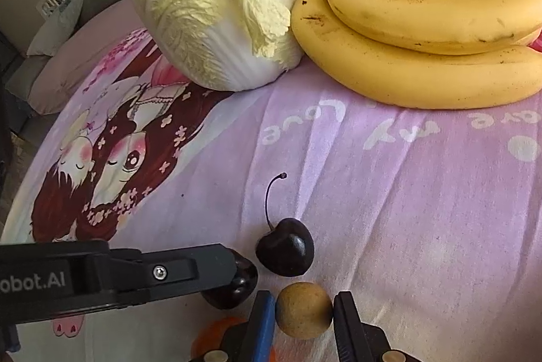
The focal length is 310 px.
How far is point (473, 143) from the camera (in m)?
0.14
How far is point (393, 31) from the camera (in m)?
0.14
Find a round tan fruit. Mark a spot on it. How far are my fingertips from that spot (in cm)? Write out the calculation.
Where the fingertips would meet: at (303, 303), depth ~ 12.9 cm
Round tan fruit: at (303, 311), depth ~ 11.8 cm
Ahead = object depth - fingertip depth = 11.8 - 12.9 = -1.1 cm
Right of the fingertips ~ 0.0 cm
Down from the fingertips ~ 0.0 cm
Straight-line distance = sqrt(ahead**2 + right**2 + down**2) = sqrt((-1.1)**2 + 0.0**2 + 0.0**2) = 1.1 cm
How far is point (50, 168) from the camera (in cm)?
32.6
